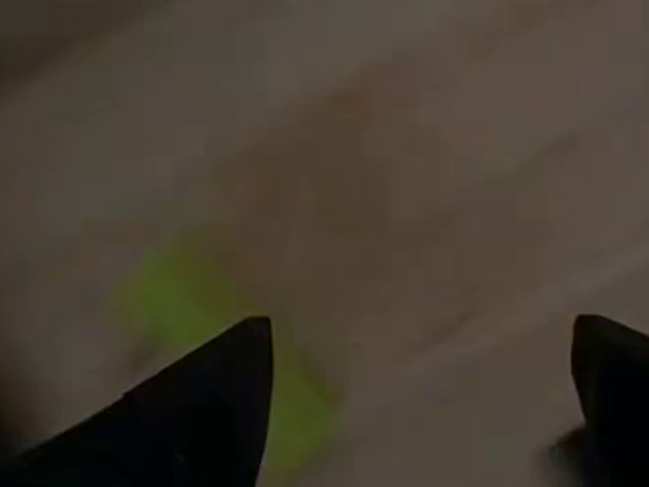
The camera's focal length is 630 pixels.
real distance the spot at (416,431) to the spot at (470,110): 4.1 in
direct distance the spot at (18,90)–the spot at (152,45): 1.7 in
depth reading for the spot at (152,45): 7.7 in
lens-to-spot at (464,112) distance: 7.6 in
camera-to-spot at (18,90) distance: 7.8 in
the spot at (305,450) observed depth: 8.2 in
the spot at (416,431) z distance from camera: 8.1 in
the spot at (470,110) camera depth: 7.6 in
